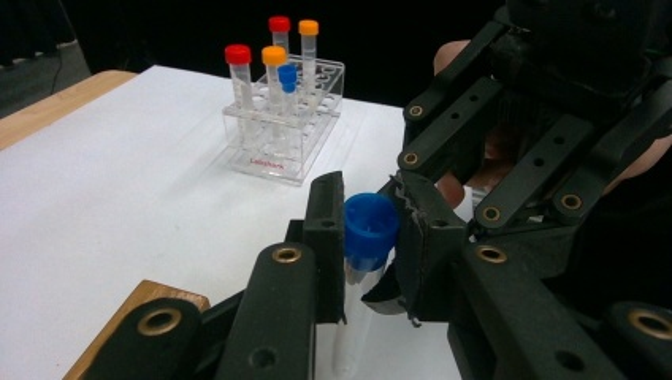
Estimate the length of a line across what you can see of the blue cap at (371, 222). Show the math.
True size ≈ 2.1 cm
Endpoints: (371, 193), (371, 269)
Size in the image = 269 − 193 = 76 px
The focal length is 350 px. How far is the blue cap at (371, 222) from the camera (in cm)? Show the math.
Distance = focal length × true size ÷ size in the image = 350 × 2.1 ÷ 76 = 9.7 cm
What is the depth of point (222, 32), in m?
1.008
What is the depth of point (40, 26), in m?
1.935
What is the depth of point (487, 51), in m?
0.138
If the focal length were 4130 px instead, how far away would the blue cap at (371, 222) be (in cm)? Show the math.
Distance = focal length × true size ÷ size in the image = 4130 × 2.1 ÷ 76 = 114.1 cm
